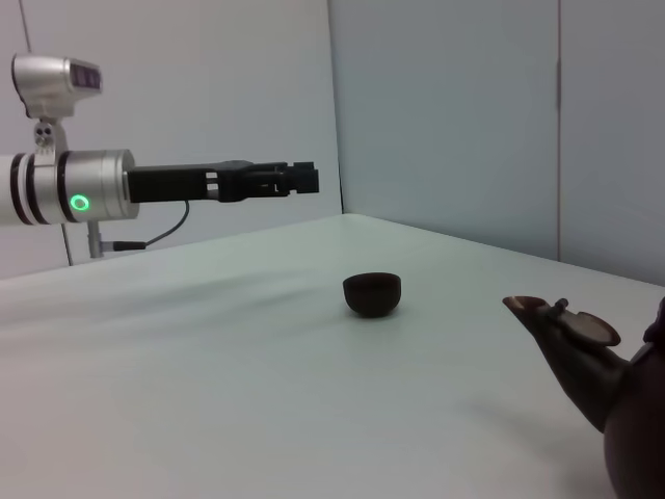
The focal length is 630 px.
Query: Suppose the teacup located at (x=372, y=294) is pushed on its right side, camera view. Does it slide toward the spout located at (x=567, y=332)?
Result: No
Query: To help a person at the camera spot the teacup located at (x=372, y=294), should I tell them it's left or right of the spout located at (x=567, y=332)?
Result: Left
